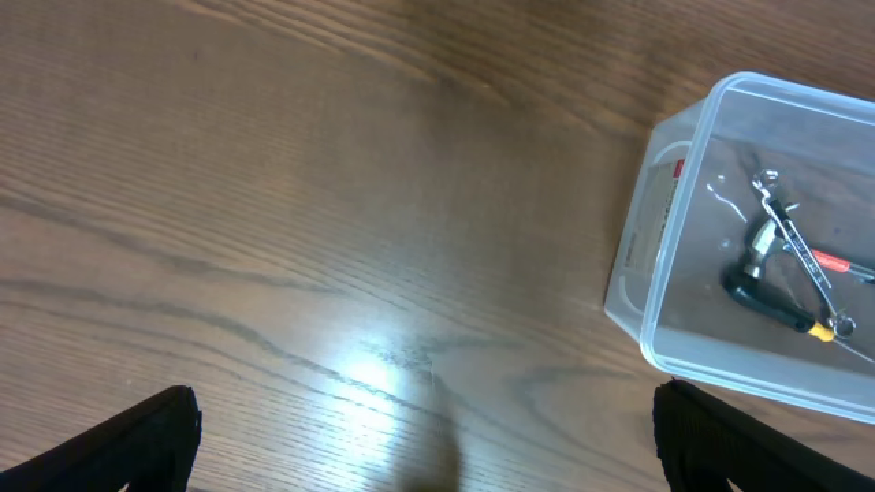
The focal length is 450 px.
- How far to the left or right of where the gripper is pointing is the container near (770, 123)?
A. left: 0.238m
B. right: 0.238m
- B
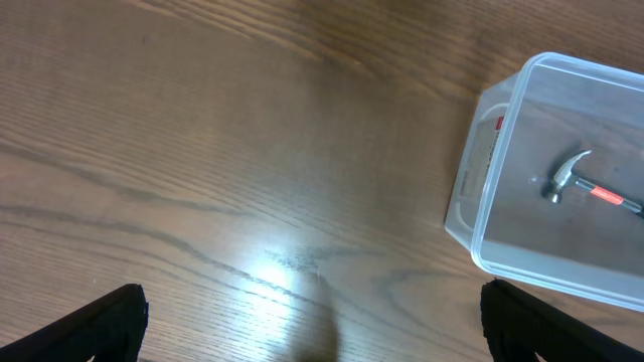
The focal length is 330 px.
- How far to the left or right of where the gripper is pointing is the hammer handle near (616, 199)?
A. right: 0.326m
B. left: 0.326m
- A
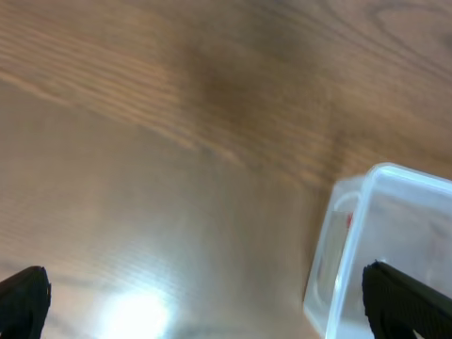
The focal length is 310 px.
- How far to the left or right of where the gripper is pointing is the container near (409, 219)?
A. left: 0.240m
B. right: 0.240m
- B
